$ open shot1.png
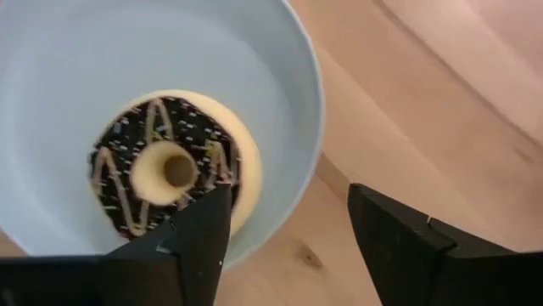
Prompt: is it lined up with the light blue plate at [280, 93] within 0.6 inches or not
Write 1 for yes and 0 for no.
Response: 0

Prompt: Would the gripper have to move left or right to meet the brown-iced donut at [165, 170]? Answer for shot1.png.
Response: left

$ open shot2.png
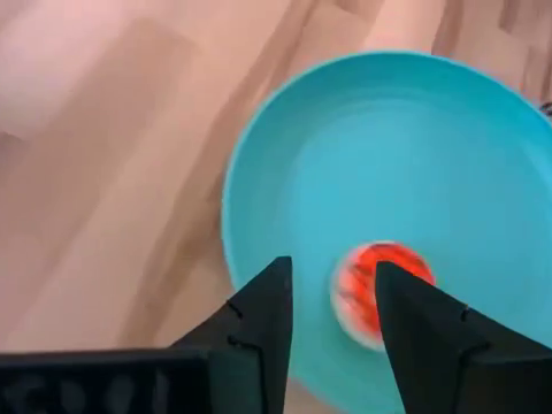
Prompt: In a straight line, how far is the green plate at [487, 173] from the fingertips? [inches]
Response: 5.8

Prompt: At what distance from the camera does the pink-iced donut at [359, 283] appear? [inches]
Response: 6.4

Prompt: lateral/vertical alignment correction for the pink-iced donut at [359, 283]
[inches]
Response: 0.5 right, 1.2 down

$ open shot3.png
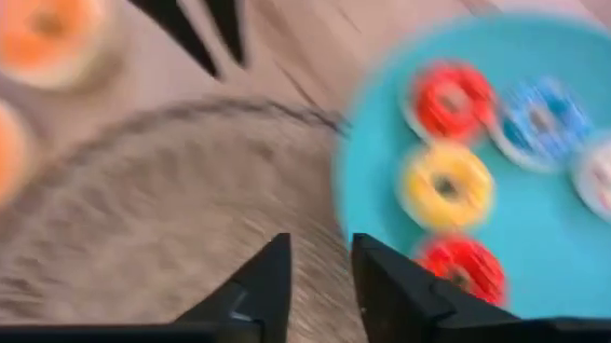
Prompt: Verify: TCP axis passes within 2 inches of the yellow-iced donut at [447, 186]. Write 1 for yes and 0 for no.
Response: 0

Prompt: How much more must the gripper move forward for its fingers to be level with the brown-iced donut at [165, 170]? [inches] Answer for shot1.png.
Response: 1.2

